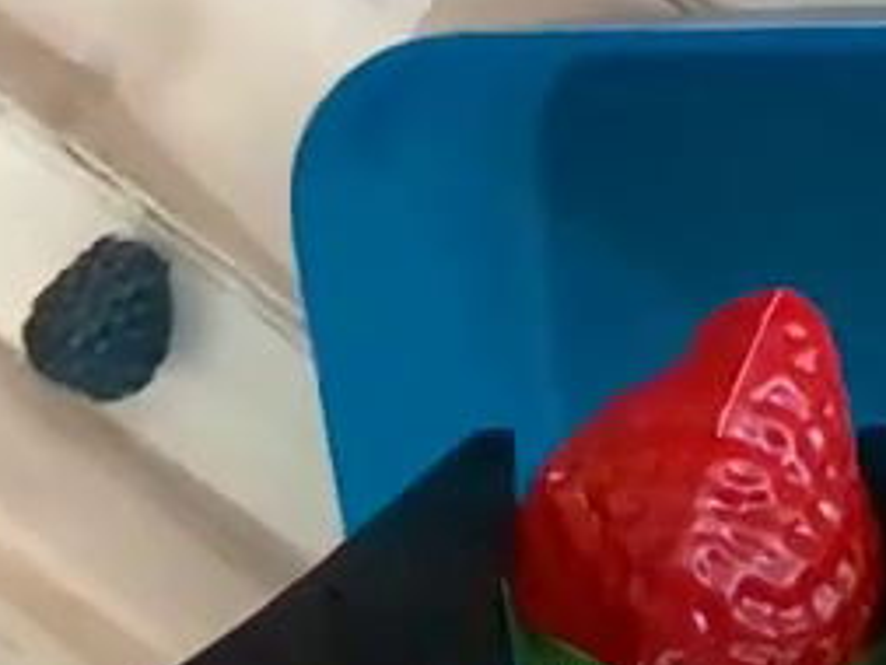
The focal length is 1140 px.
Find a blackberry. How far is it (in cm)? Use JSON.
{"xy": [99, 313], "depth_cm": 18.6}
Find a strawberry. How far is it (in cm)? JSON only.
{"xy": [702, 505], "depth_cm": 8.6}
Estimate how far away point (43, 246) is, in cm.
20.2
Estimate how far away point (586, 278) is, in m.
0.185
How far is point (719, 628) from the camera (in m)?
0.084
